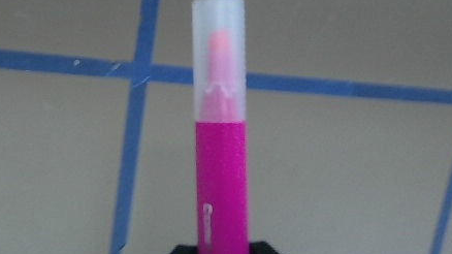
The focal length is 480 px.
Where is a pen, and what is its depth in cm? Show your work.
Location: (218, 16)
Edges: (196, 169), (245, 168)
Span in pixels = sqrt((245 - 196)**2 + (169 - 168)**2) = 49 px
Real span ~ 1.3 cm
Distance = focal length * real span / span in pixels = 480 * 1.3 / 49 = 12.7 cm
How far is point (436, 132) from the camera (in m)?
0.330
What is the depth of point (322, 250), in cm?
32.5
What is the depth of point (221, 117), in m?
0.129
